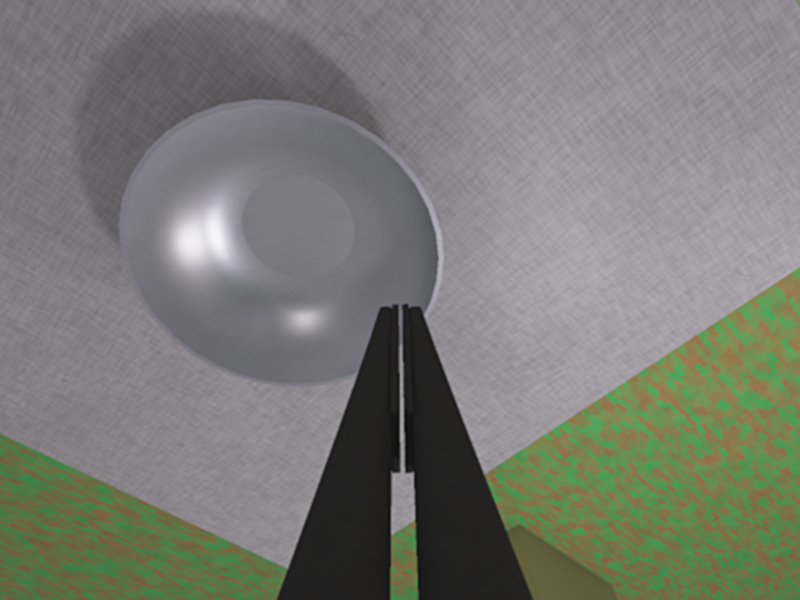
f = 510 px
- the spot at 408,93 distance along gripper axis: 233 mm
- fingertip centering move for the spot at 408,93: right by 6 mm, then up by 15 mm
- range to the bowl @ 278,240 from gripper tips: 255 mm
